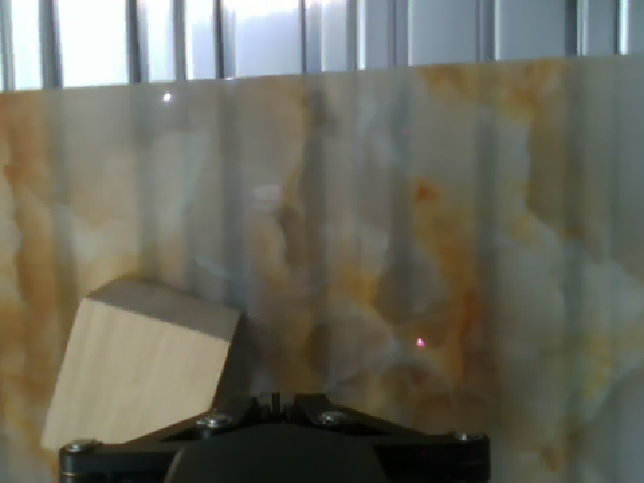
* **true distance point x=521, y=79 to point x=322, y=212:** 4in.
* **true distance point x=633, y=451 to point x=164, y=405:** 9in.
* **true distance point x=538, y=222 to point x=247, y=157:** 5in.
